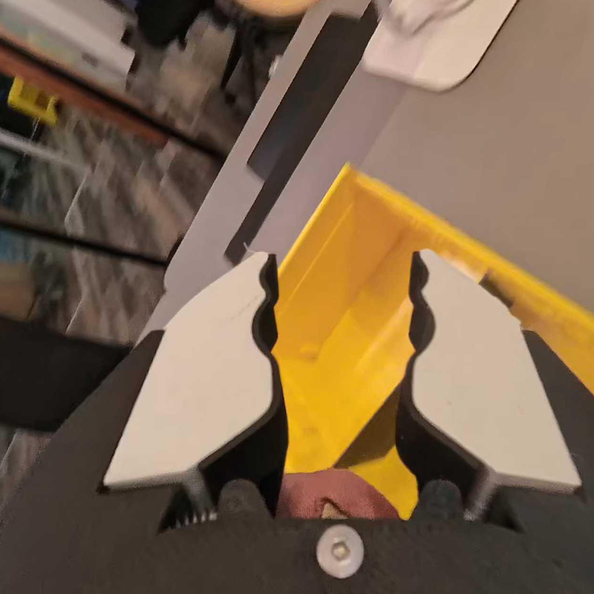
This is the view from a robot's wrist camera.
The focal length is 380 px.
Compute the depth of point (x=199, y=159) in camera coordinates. 2.30 meters
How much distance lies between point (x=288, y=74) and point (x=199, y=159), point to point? 1.87 meters
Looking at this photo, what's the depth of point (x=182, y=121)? 2.58 meters
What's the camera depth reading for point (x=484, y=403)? 0.07 meters
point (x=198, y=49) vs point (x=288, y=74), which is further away point (x=198, y=49)
